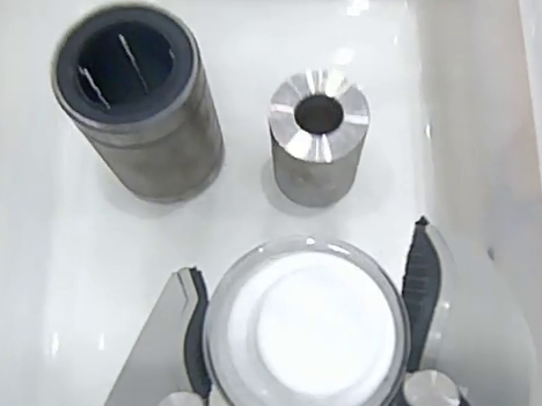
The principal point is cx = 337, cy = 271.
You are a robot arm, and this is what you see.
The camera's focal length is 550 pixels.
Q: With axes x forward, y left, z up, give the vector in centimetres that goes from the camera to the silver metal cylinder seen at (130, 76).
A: (21.9, 8.1, 7.8)
